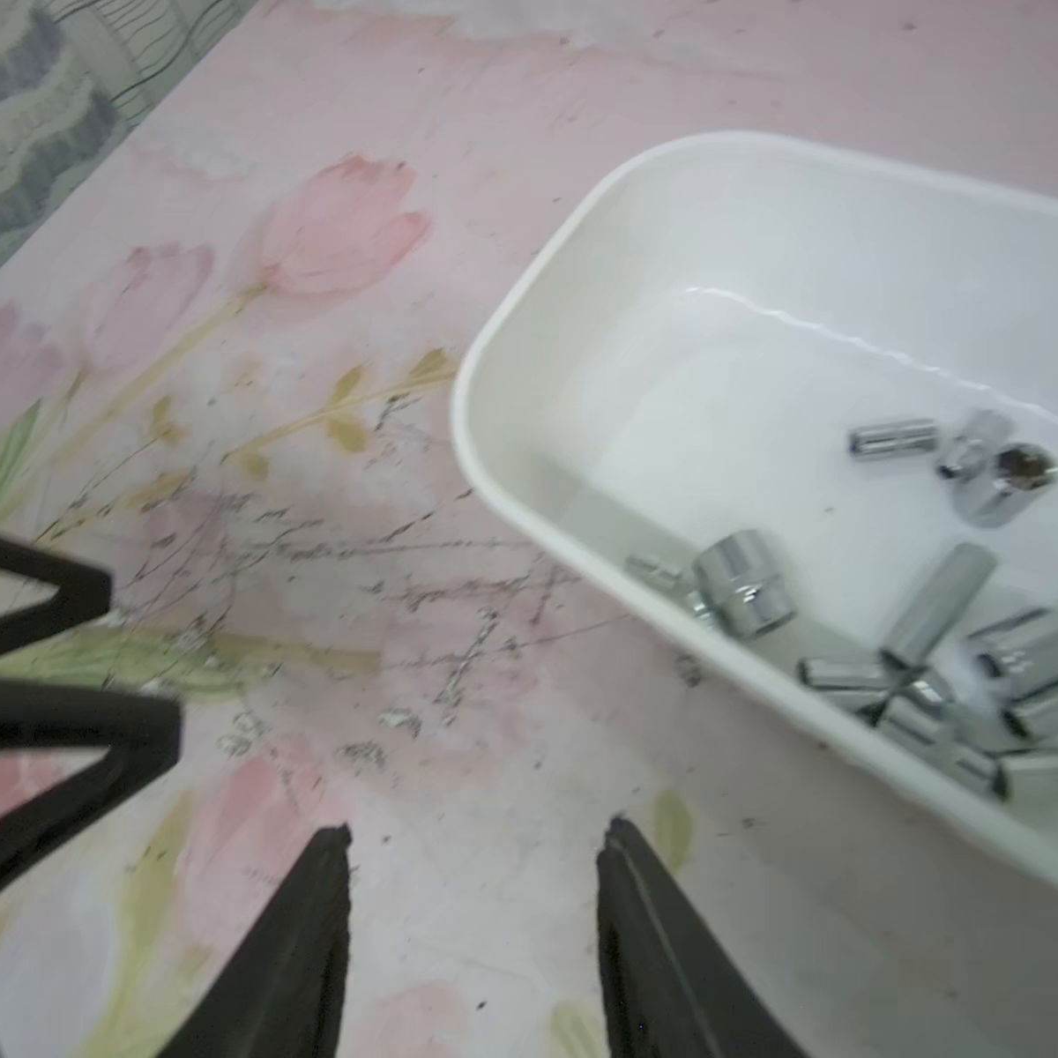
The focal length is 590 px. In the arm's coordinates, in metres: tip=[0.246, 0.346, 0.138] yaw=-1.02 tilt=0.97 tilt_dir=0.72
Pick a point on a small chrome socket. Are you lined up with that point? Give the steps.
Small chrome socket: pixel (994, 494)
Where the gripper would land if lowered vertically: (553, 857)
Error right in the picture: about 0.157 m
Error up in the picture: about 0.104 m
Picture right, in the arm's axes = (cos(yaw), sin(yaw)) = (cos(-1.02), sin(-1.02)) = (0.523, -0.852)
Picture up, in the arm's axes = (-sin(yaw), cos(yaw)) = (0.852, 0.523)
Move = error right * picture right + error up * picture up = 0.157 * (0.523, -0.852) + 0.104 * (0.852, 0.523) = (0.171, -0.079) m
Target = tip + move = (0.246, 0.346) + (0.171, -0.079) = (0.417, 0.267) m
Distance to move = sqrt(0.171^2 + (-0.079)^2) = 0.188 m
Lined up (within 0.02 m)? 0.188 >= 0.02, so no
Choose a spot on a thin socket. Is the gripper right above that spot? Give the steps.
Thin socket: pixel (959, 578)
Where the gripper would land if lowered vertically: (553, 857)
Error right in the picture: about 0.140 m
Error up in the picture: about 0.078 m
Picture right, in the arm's axes = (cos(yaw), sin(yaw)) = (cos(-1.02), sin(-1.02)) = (0.523, -0.852)
Picture up, in the arm's axes = (-sin(yaw), cos(yaw)) = (0.852, 0.523)
Move = error right * picture right + error up * picture up = 0.140 * (0.523, -0.852) + 0.078 * (0.852, 0.523) = (0.140, -0.078) m
Target = tip + move = (0.246, 0.346) + (0.140, -0.078) = (0.386, 0.268) m
Distance to move = sqrt(0.140^2 + (-0.078)^2) = 0.160 m
Lined up (within 0.02 m)? 0.160 >= 0.02, so no
